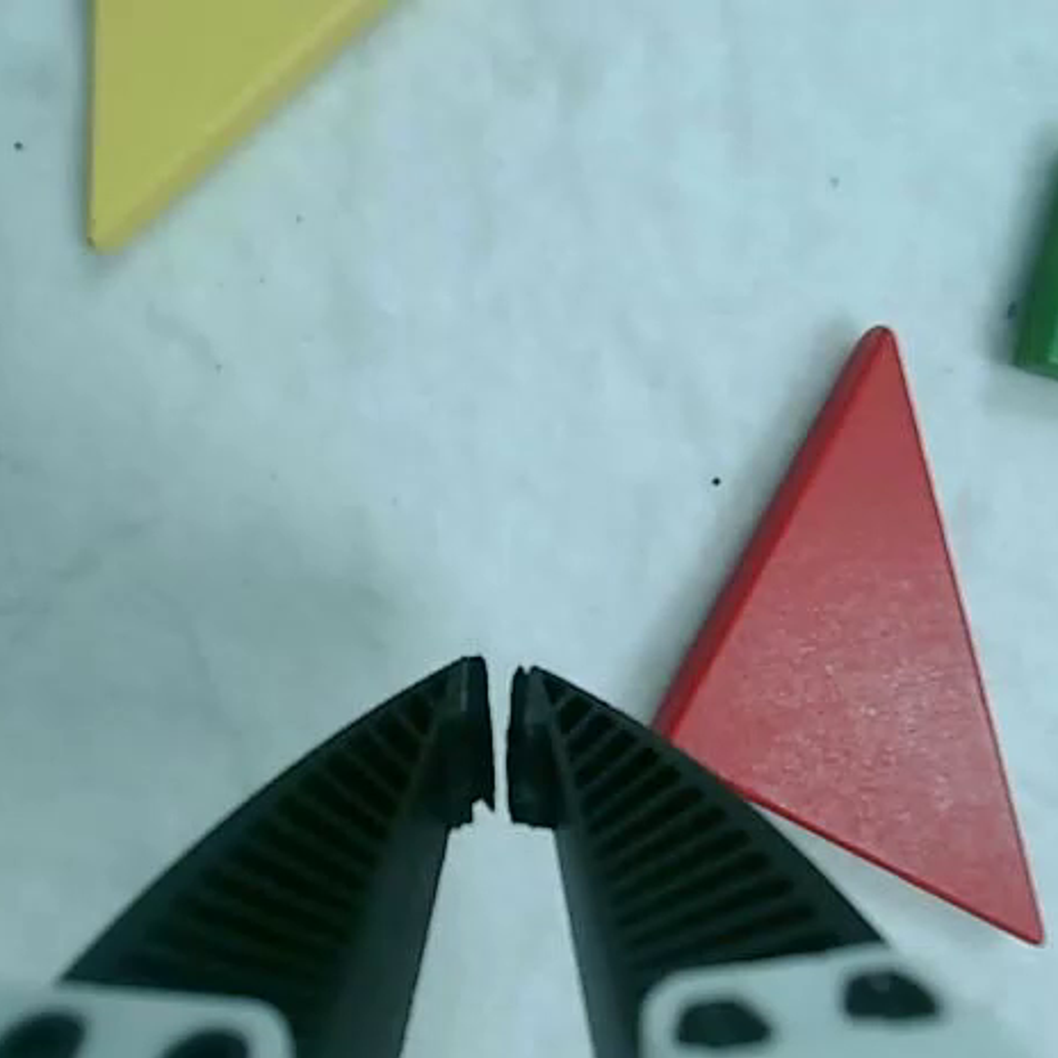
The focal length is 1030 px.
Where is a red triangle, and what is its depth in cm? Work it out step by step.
Position in the image: (865, 660)
Edge pixels: (657, 711), (971, 632)
Size in pixels = √((971 − 657)² + (711 − 632)²) = 324 px
Real size ≈ 4.5 cm
Distance = focal length × real size ÷ size in pixels = 1030 × 4.5 ÷ 324 = 14.3 cm
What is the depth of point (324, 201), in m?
0.139
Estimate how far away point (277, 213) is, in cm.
13.9
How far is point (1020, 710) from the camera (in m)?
0.151
